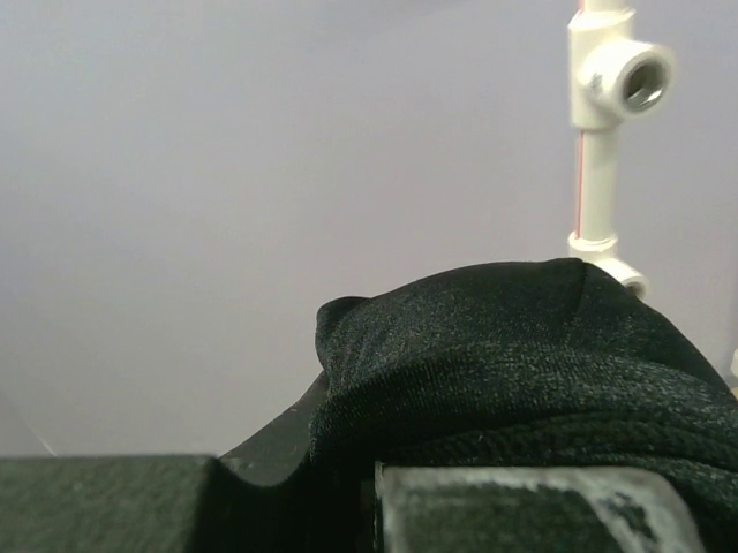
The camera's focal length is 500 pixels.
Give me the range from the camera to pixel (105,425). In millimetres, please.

707

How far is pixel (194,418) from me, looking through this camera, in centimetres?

71.8

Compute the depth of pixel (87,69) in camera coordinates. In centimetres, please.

47.4

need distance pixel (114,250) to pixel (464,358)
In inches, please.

23.1

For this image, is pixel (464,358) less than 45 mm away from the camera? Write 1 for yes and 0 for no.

0

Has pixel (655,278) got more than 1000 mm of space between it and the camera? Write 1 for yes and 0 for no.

0

